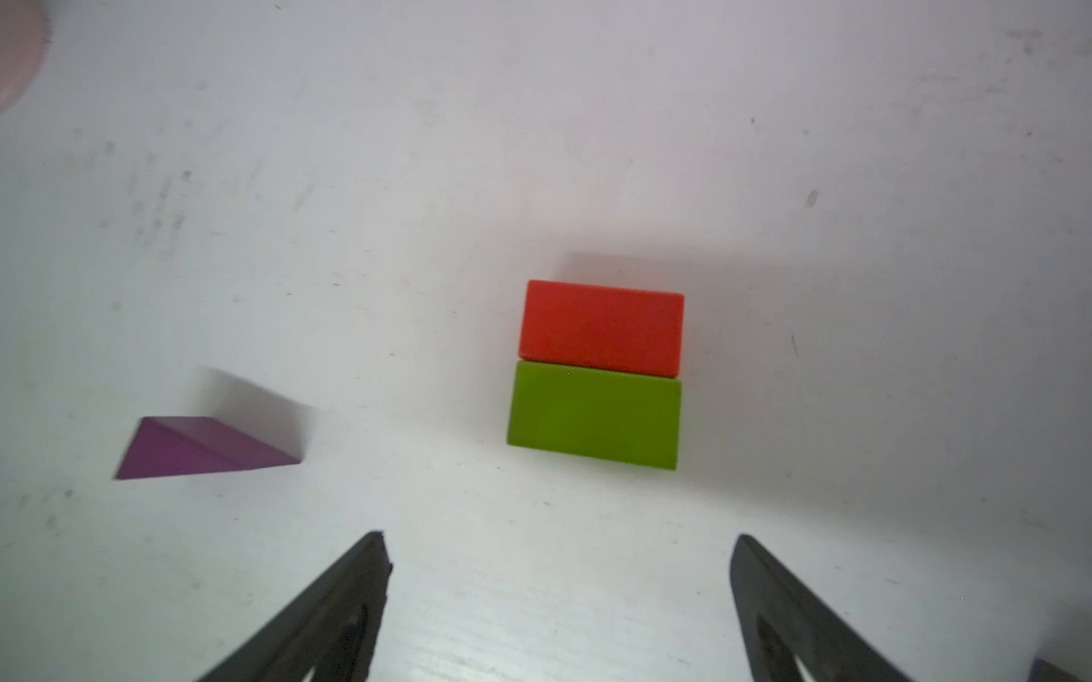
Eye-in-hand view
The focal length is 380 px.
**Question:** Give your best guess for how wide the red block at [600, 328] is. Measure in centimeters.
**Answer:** 2.8

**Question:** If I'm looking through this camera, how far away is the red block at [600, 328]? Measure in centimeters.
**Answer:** 14.2

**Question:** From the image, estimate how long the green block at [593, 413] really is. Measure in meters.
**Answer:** 0.059

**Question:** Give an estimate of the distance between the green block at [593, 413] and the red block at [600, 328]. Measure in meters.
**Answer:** 0.029

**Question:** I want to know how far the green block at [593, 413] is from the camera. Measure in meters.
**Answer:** 0.137

